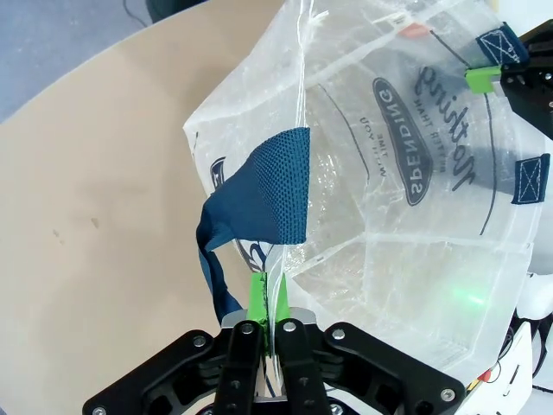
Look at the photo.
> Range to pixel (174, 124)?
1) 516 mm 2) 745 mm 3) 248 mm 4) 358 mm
4
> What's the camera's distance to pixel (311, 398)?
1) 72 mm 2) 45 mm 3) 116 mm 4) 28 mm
1
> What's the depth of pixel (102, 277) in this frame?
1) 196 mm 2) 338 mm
2
